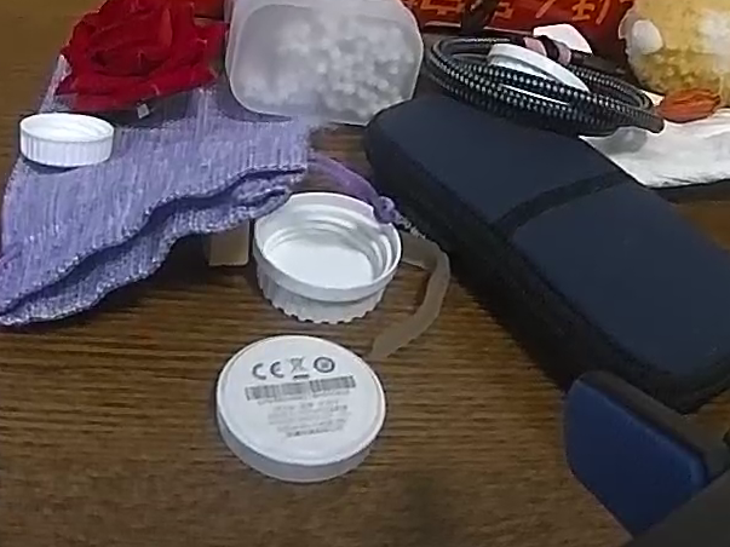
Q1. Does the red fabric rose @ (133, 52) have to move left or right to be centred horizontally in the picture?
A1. right

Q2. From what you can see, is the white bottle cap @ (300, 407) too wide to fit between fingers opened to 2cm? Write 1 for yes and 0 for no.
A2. 1

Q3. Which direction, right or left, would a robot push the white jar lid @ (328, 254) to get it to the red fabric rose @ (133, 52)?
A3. left

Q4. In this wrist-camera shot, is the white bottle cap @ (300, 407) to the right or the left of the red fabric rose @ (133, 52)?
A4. right

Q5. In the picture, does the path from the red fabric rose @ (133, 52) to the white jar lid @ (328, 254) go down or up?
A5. down

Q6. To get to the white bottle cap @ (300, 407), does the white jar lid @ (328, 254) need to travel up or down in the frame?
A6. down

